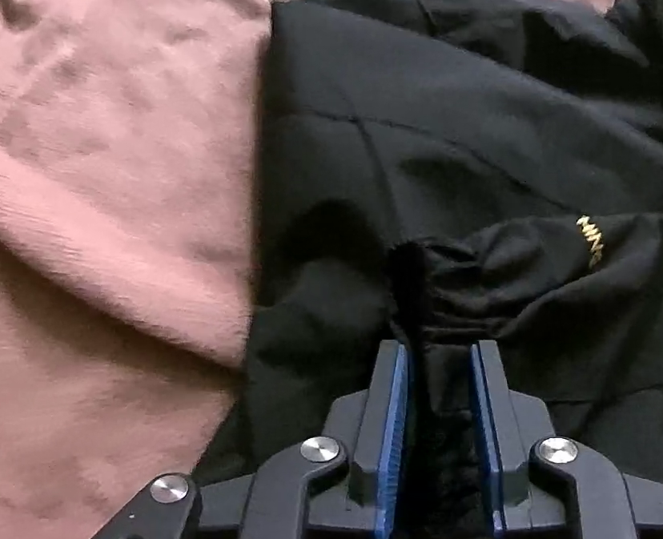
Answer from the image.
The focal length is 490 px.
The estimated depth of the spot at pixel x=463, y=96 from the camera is 18.7cm.
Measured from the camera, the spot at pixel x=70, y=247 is 16.2cm away.
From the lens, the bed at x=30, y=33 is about 19.7cm away.
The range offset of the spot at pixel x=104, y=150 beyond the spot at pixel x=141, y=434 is 3.5cm.
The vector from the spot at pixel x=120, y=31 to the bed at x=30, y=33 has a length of 5.3cm.
